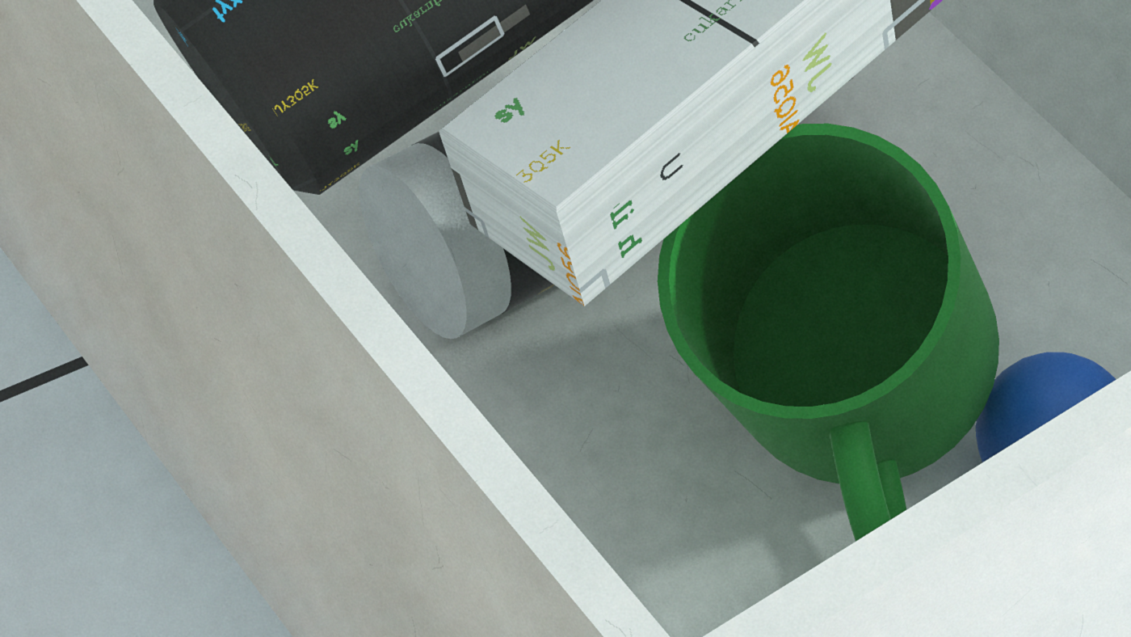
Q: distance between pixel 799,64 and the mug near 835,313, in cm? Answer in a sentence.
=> The distance from pixel 799,64 to the mug near 835,313 is 10.1 centimetres.
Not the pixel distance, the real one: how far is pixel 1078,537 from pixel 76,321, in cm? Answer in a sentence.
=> Pixel 76,321 lies at a distance from pixel 1078,537 of about 30.2 centimetres.
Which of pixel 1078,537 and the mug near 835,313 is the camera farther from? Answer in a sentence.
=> When pixel 1078,537 and the mug near 835,313 are compared by camera distance, the farther is the mug near 835,313.
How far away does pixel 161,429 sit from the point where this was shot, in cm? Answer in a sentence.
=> From the viewpoint of this photo, pixel 161,429 is 71.4 centimetres away.
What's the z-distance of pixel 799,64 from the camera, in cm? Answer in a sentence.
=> From where the picture was taken, pixel 799,64 is about 65.2 centimetres away.
